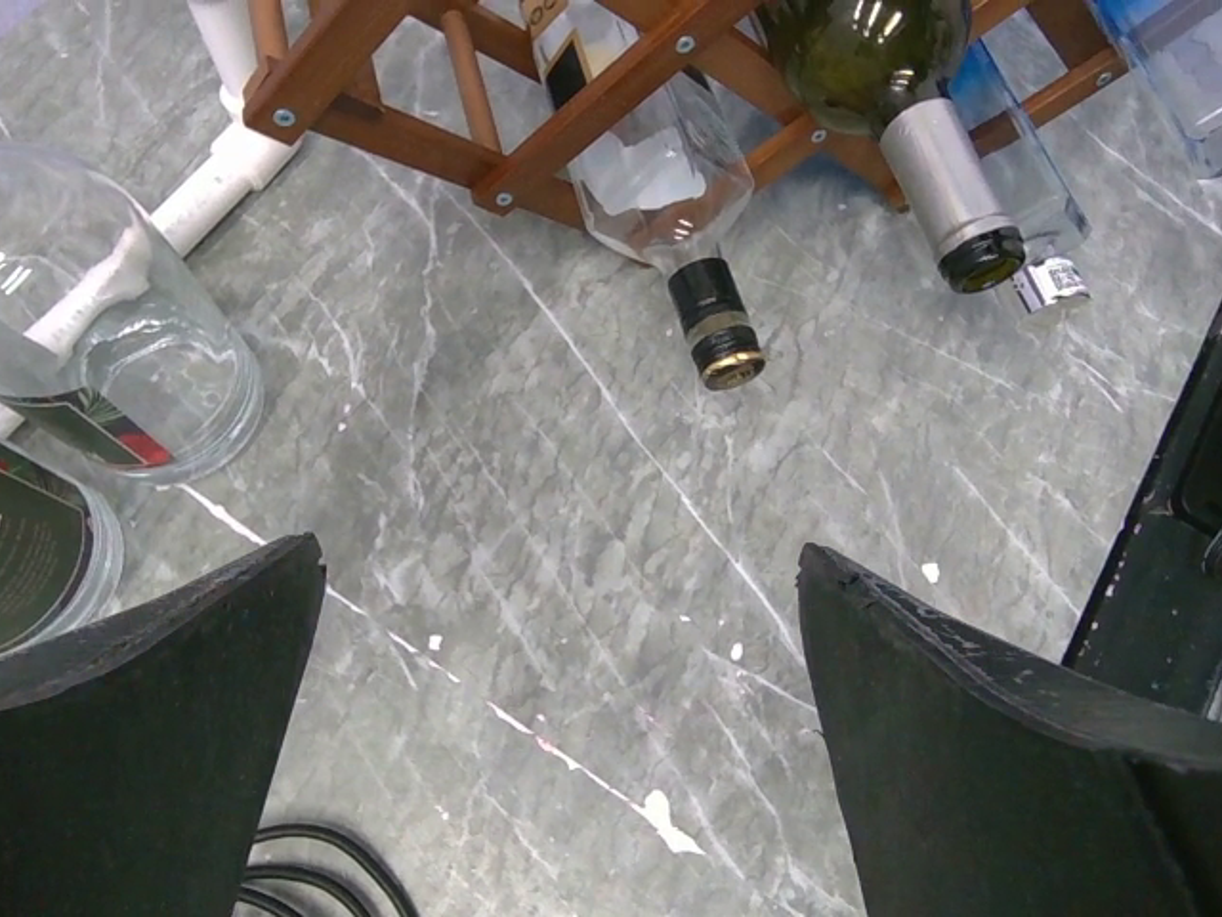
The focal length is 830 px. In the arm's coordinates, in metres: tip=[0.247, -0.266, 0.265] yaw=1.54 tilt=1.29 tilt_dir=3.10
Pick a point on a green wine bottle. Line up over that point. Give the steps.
Green wine bottle: pixel (865, 56)
Where the gripper would land: (566, 715)
Gap right in the picture ~ 0.109 m
Gap up in the picture ~ 0.221 m
Picture right, in the arm's axes = (cos(yaw), sin(yaw)) = (cos(1.54), sin(1.54)) = (0.031, 1.000)
Picture up, in the arm's axes = (-sin(yaw), cos(yaw)) = (-1.000, 0.031)
Move = gap right * picture right + gap up * picture up = 0.109 * (0.031, 1.000) + 0.221 * (-1.000, 0.031) = (-0.218, 0.116) m
Goal = tip + move = (0.247, -0.266) + (-0.218, 0.116) = (0.029, -0.150) m
Length of the move = sqrt((-0.218)**2 + 0.116**2) = 0.247 m
Lined up already (within 0.02 m)? 0.247 >= 0.02, so no
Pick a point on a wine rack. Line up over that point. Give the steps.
Wine rack: pixel (310, 90)
Where the gripper would land: (566, 715)
Gap right in the picture ~ -0.095 m
Gap up in the picture ~ 0.193 m
Picture right, in the arm's axes = (cos(yaw), sin(yaw)) = (cos(1.54), sin(1.54)) = (0.031, 1.000)
Picture up, in the arm's axes = (-sin(yaw), cos(yaw)) = (-1.000, 0.031)
Move = gap right * picture right + gap up * picture up = -0.095 * (0.031, 1.000) + 0.193 * (-1.000, 0.031) = (-0.196, -0.089) m
Goal = tip + move = (0.247, -0.266) + (-0.196, -0.089) = (0.051, -0.355) m
Length of the move = sqrt((-0.196)**2 + (-0.089)**2) = 0.215 m
Lined up already (within 0.02 m)? 0.215 >= 0.02, so no
